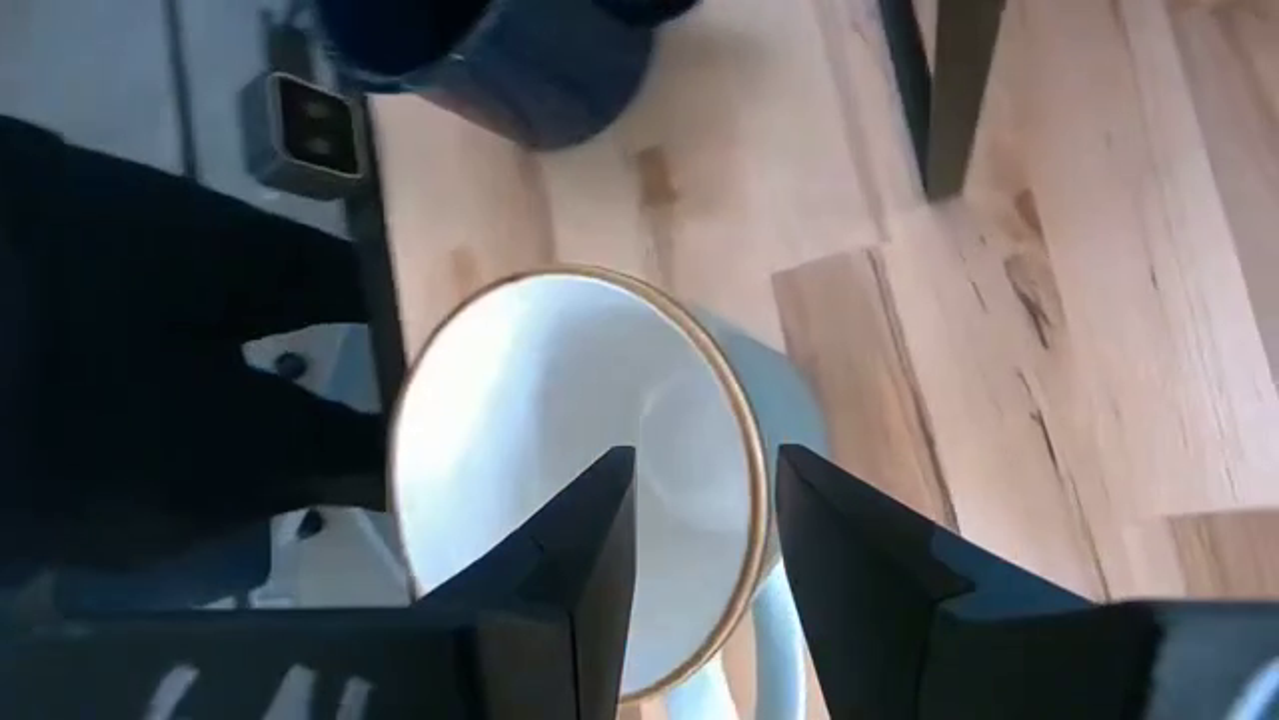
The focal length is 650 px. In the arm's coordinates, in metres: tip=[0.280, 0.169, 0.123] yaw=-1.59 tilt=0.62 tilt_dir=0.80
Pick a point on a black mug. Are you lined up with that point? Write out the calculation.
Black mug: at (530, 63)
Where the gripper would land if it went straight down: (858, 432)
Offset right in the image ≈ -0.089 m
Offset up in the image ≈ 0.121 m
Image right, in the arm's axes = (cos(yaw), sin(yaw)) = (cos(-1.59), sin(-1.59)) = (-0.019, -1.000)
Image up, in the arm's axes = (-sin(yaw), cos(yaw)) = (1.000, -0.019)
Move = offset right × image right + offset up × image up = -0.089 × (-0.019, -1.000) + 0.121 × (1.000, -0.019) = (0.123, 0.087) m
New position = tip + move = (0.280, 0.169) + (0.123, 0.087) = (0.403, 0.256) m
Distance to move = √(0.123² + 0.087²) = 0.151 m
Lined up (within 0.02 m)? 0.151 ≥ 0.02, so no
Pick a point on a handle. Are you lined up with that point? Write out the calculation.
Handle: at (774, 657)
Where the gripper would land if it went straight down: (858, 432)
Offset right in the image ≈ -0.029 m
Offset up in the image ≈ -0.081 m
Image right, in the arm's axes = (cos(yaw), sin(yaw)) = (cos(-1.59), sin(-1.59)) = (-0.019, -1.000)
Image up, in the arm's axes = (-sin(yaw), cos(yaw)) = (1.000, -0.019)
Move = offset right × image right + offset up × image up = -0.029 × (-0.019, -1.000) + (-0.081) × (1.000, -0.019) = (-0.080, 0.031) m
New position = tip + move = (0.280, 0.169) + (-0.080, 0.031) = (0.200, 0.200) m
Distance to move = √((-0.080)² + 0.031²) = 0.086 m
Lined up (within 0.02 m)? 0.086 ≥ 0.02, so no
